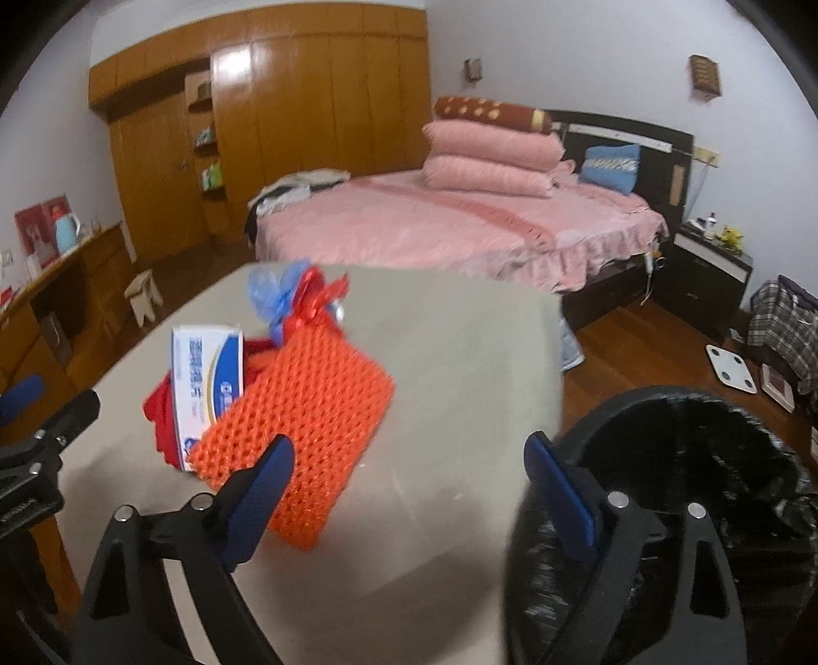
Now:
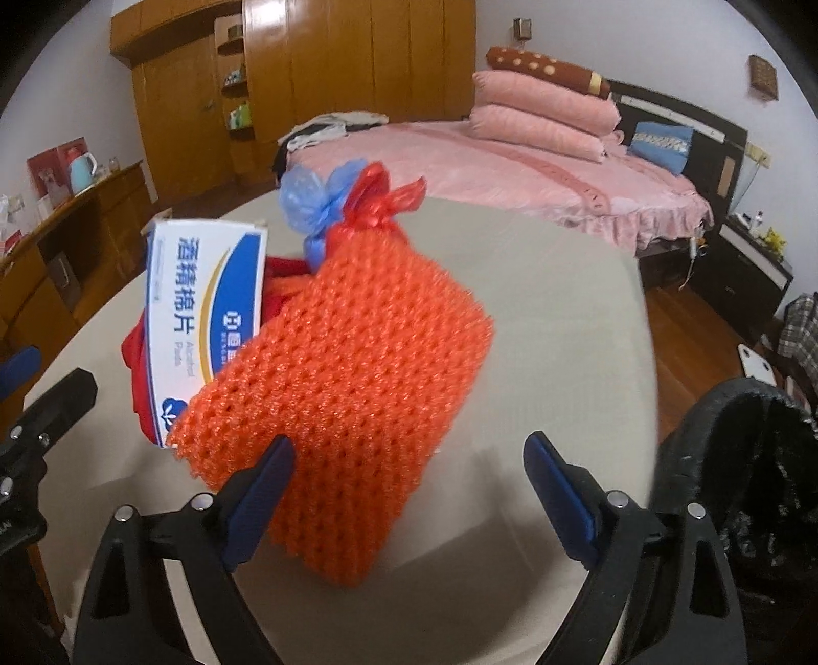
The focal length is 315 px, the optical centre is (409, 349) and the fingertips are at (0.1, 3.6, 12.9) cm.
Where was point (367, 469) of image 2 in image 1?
[314, 473]
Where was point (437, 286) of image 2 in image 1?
[352, 360]
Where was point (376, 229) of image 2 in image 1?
[314, 321]
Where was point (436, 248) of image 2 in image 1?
[373, 318]
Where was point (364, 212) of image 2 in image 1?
[307, 305]
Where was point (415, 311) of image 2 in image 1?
[338, 376]
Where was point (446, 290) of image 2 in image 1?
[358, 361]
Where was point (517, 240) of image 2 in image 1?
[441, 301]
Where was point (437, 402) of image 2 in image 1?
[355, 431]
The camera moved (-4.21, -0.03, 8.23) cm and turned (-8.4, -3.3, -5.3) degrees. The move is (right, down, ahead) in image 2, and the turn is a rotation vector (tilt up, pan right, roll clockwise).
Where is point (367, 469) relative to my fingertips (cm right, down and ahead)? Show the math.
In image 1: (314, 473)
Lens distortion: too large to triangulate
Estimated depth ~ 11.5 cm
Right of the camera ~ -1.6 cm
Down from the camera ~ 4.6 cm
From the fingertips = (right, down, depth) - fingertips = (-1.6, 4.6, 11.5) - (0.1, 3.6, 12.9) = (-1.7, 1.0, -1.4) cm
Between the fingers? yes
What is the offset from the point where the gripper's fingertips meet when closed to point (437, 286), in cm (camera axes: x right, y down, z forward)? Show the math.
In image 1: (352, 360)
Lens distortion: small
With the camera's turn undone = (352, 360) rotated by (8.4, 3.3, 5.3) degrees = (372, 309)
Disparity in x = 372 - 437 = -65 px
Pixels from centre = 372 - 409 = -37 px
Depth = (focal length * move right - pixels from centre * move ahead) / disparity = (315 * (-4.21) - (-37) * 8.23) / (-65) = (-1326.15 - (-304.51)) / (-65) = -1021.64 / (-65) = 15.7 cm
Right of the camera = (x - centre x) * depth / focal length = (437 - 409) * 15.7 / 315 = 1.4 cm
Down from the camera = (y - centre y) * depth / focal length = (286 - 349) * 15.7 / 315 = -3.1 cm
From the fingertips = (right, down, depth) - fingertips = (1.4, -3.1, 15.7) - (0.1, 3.6, 12.9) = (1.3, -6.7, 2.8) cm
Between the fingers? no
